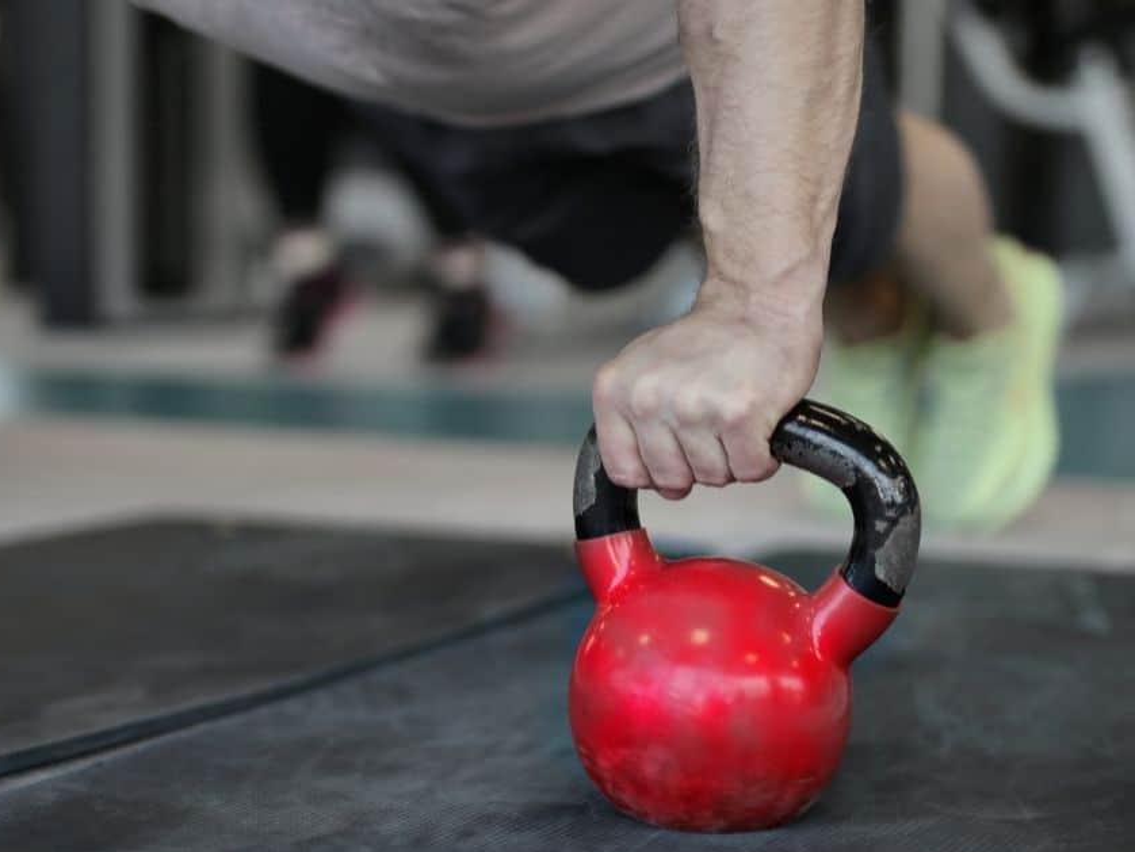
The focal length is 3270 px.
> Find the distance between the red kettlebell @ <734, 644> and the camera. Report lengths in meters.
About 1.773 meters
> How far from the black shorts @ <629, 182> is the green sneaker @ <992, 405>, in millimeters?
About 538 millimeters
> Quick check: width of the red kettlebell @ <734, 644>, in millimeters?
About 177 millimeters
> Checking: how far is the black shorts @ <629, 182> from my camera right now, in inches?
About 99.2 inches
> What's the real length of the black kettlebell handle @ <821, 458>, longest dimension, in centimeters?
About 18.5 centimeters
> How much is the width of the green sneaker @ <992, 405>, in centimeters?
About 12.0 centimeters
